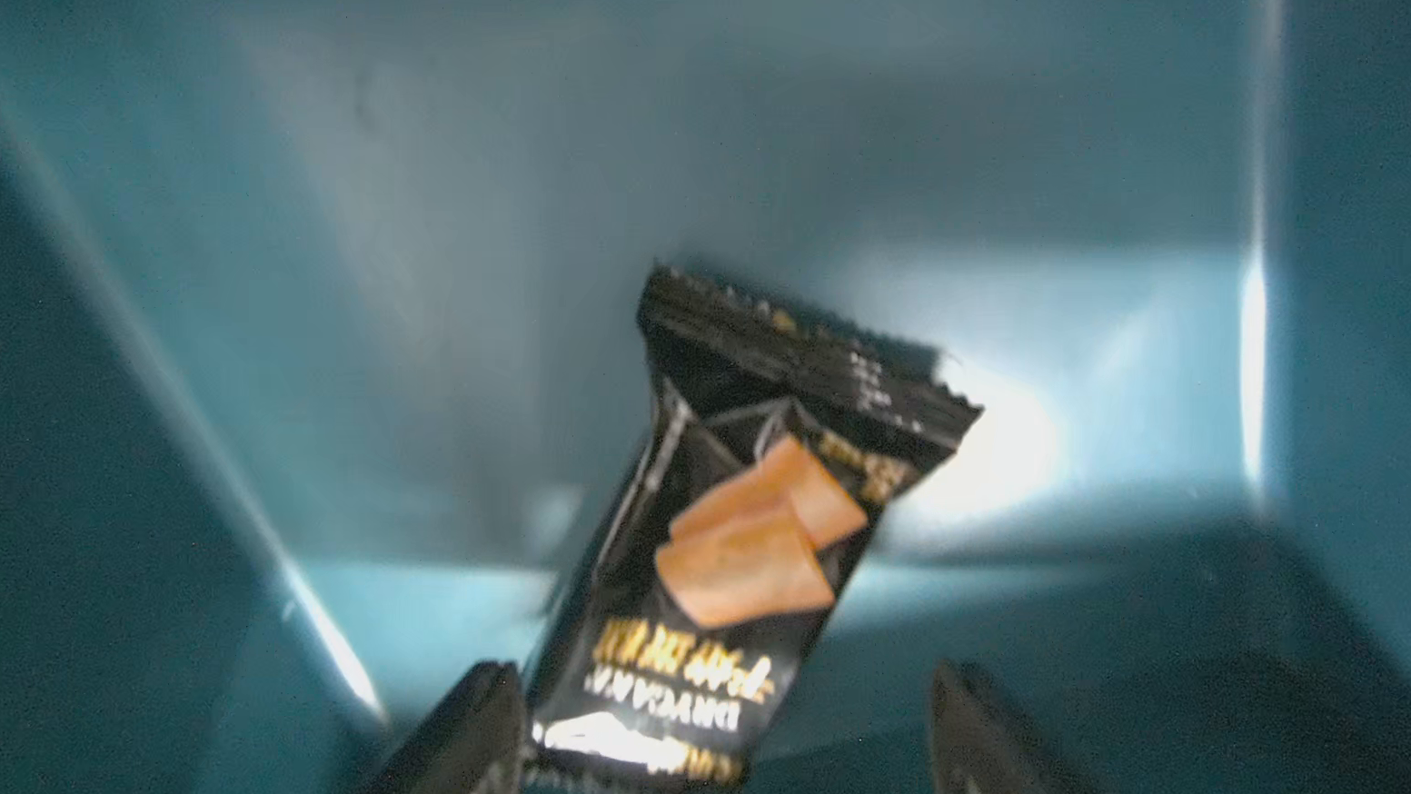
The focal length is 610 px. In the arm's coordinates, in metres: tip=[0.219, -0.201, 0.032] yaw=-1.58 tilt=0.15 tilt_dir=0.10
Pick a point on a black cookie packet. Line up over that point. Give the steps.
Black cookie packet: at (790, 435)
Spot straight below the gripper: (703, 612)
Offset right in the picture ~ 0.015 m
Offset up in the picture ~ 0.031 m
Picture right, in the arm's axes = (cos(yaw), sin(yaw)) = (cos(-1.58), sin(-1.58)) = (-0.009, -1.000)
Picture up, in the arm's axes = (-sin(yaw), cos(yaw)) = (1.000, -0.009)
Move = offset right * picture right + offset up * picture up = 0.015 * (-0.009, -1.000) + 0.031 * (1.000, -0.009) = (0.031, -0.015) m
Goal = tip + move = (0.219, -0.201) + (0.031, -0.015) = (0.250, -0.216) m
Length of the move = sqrt(0.031**2 + (-0.015)**2) = 0.034 m
Lined up to begin with (within 0.02 m)? 0.034 >= 0.02, so no
